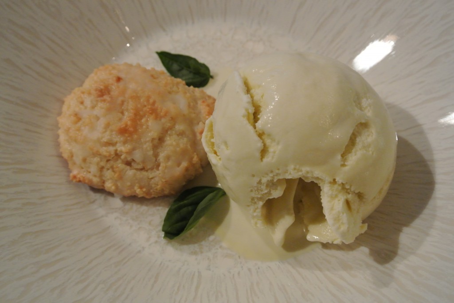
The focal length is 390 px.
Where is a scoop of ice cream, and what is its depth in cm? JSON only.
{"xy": [302, 145], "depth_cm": 11.3}
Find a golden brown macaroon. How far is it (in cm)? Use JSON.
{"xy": [134, 131], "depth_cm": 13.9}
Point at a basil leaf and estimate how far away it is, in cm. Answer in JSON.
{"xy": [189, 209], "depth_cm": 14.4}
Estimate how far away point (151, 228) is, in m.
0.15
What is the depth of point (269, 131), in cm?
11.5
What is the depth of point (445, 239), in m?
0.12
